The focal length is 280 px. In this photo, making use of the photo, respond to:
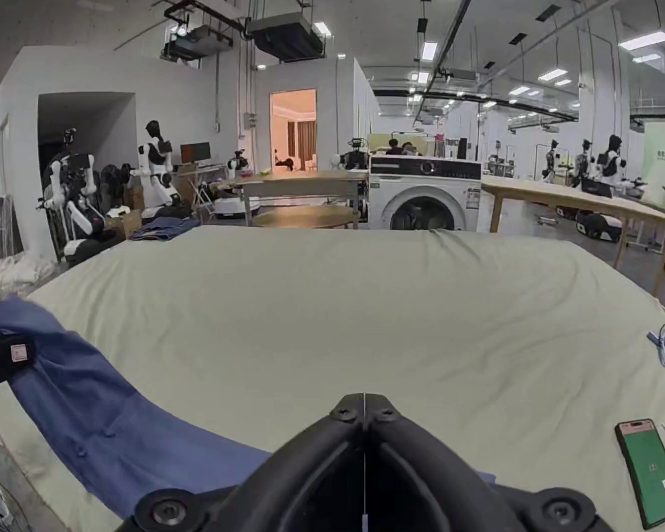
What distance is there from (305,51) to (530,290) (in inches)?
251.48

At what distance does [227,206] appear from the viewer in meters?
3.914

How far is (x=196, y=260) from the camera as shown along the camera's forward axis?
2.688 feet

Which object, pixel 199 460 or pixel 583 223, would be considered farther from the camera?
pixel 583 223

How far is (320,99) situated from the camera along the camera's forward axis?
5633 mm

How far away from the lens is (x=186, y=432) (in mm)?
271

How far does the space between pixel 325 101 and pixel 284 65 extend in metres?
1.388

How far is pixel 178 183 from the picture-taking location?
14.197 feet

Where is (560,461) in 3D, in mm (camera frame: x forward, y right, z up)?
(194, 250, -222)

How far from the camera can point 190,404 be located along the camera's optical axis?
323mm

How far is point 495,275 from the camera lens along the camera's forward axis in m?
0.635

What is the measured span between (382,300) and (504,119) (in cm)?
783.0

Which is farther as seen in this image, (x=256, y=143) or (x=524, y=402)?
(x=256, y=143)

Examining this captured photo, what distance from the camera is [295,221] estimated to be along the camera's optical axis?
182.2 cm

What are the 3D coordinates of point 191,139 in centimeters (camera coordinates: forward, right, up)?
(508.5, -297.1, 260.3)

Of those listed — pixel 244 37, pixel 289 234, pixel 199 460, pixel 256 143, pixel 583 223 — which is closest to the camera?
pixel 199 460

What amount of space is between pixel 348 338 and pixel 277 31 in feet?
18.762

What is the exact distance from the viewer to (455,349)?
0.405 metres

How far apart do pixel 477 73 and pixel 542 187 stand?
6.979 m

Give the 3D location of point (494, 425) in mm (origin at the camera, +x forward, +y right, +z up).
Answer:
(264, 189, -193)

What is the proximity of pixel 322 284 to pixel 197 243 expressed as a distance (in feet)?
1.991

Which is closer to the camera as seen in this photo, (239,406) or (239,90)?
(239,406)

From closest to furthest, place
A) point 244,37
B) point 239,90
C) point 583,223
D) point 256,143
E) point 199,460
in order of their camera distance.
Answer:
point 199,460 → point 583,223 → point 244,37 → point 239,90 → point 256,143
